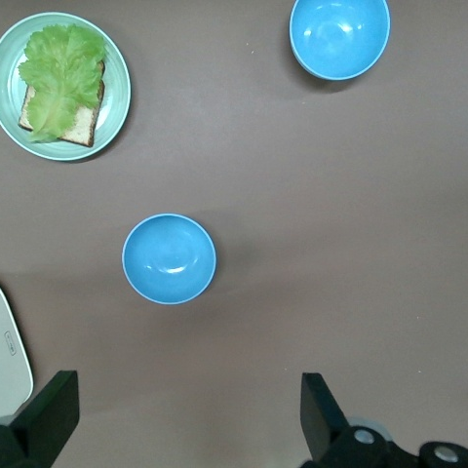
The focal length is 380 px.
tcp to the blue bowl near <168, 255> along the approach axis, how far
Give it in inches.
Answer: 16.8 in
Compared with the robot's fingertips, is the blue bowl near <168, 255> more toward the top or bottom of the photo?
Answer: top
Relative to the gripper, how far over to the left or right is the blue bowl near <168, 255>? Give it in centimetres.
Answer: 6.4 cm to the left
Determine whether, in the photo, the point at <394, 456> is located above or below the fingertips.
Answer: below
